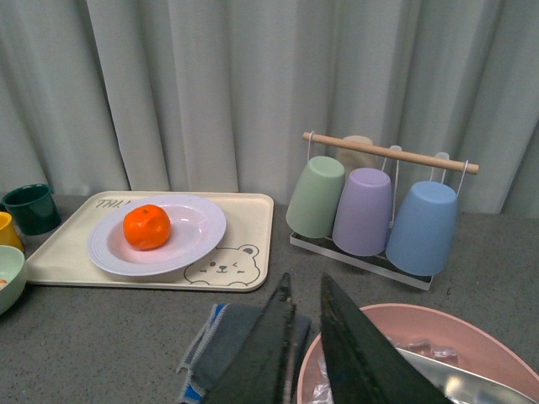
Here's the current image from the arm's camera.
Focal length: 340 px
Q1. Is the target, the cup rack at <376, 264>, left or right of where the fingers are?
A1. Right for the cup rack at <376, 264>.

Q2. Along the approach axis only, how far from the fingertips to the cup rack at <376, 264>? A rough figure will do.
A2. The cup rack at <376, 264>: 32 cm.

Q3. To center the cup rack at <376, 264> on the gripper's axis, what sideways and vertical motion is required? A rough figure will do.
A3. It's 15 cm to the right and 26 cm down.

